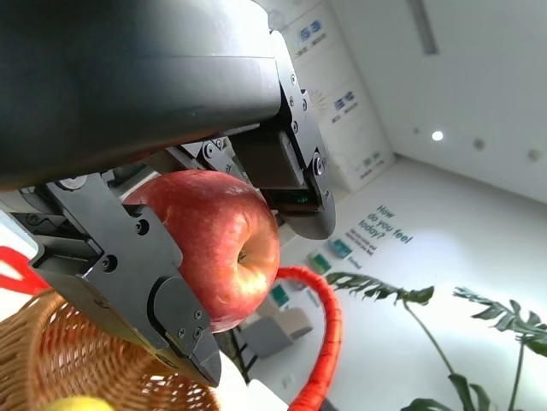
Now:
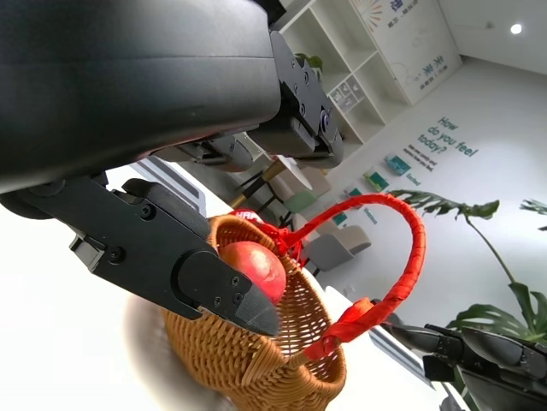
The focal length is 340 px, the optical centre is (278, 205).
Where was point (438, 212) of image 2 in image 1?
[378, 297]
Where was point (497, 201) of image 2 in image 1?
[432, 287]
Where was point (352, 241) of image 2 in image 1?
[293, 325]
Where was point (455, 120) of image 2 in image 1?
[391, 208]
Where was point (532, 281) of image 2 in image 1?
[471, 372]
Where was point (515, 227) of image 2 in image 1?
[450, 314]
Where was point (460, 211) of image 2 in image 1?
[398, 297]
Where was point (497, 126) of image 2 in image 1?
[428, 216]
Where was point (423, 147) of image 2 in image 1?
[363, 232]
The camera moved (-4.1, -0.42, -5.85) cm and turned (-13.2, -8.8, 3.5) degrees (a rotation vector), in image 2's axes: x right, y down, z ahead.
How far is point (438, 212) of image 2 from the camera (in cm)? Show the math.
In image 1: (378, 297)
Lens distortion: small
Without the rotation = (378, 297) rotated by (13.2, 8.8, -3.5) degrees = (437, 211)
Shift in x = 437 - 438 = -1 px, too small to triangulate
Depth ~ 186.2 cm
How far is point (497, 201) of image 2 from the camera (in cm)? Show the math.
In image 1: (432, 287)
Lens distortion: small
Without the rotation = (432, 287) rotated by (13.2, 8.8, -3.5) degrees = (498, 199)
Shift in y = 199 - 201 = -2 px, too small to triangulate
Depth ~ 185.4 cm
